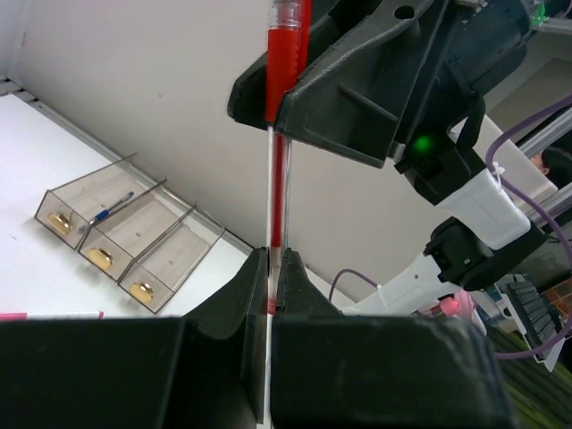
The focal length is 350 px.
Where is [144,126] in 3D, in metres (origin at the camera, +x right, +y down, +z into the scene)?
(-0.327, -0.199, 0.784)

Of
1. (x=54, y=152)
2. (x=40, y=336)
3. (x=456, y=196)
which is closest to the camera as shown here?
(x=40, y=336)

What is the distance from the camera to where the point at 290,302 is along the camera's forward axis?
0.289ft

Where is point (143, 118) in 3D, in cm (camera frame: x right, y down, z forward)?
(-32.5, -21.5, 77.6)

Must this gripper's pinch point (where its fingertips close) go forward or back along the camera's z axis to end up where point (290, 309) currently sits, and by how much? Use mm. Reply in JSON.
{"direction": "back", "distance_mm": 65}

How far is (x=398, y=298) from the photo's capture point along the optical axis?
1.804 ft

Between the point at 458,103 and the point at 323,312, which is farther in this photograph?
the point at 458,103

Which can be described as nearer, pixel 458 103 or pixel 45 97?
pixel 458 103

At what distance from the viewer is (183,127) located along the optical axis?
30.63 inches

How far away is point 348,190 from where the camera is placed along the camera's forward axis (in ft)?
2.719

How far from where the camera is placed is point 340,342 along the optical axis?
3.2 centimetres

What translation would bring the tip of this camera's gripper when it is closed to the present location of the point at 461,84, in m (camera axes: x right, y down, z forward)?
(0.129, -0.111, 0.098)

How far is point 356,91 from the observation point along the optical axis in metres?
0.142

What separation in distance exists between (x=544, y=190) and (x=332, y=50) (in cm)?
80.5

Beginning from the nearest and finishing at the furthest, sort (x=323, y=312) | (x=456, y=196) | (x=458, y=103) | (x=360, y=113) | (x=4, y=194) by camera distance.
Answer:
(x=323, y=312) → (x=360, y=113) → (x=458, y=103) → (x=456, y=196) → (x=4, y=194)

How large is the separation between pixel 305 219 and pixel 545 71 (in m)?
2.683

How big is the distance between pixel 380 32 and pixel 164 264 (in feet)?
1.955

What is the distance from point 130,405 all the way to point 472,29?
272 mm

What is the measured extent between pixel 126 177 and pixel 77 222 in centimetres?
22.5

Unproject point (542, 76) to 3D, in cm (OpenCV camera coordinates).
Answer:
(185.6, -101.7, 254.7)

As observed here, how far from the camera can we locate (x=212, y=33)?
2.205 ft

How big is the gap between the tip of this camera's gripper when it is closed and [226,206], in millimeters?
747

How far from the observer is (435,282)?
50.9 centimetres

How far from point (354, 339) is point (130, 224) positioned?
686 millimetres

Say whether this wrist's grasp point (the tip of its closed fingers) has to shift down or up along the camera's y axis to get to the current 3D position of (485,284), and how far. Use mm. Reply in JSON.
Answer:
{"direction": "down", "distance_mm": 78}

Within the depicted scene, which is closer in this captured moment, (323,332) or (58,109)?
(323,332)

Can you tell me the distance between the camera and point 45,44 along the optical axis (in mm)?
707
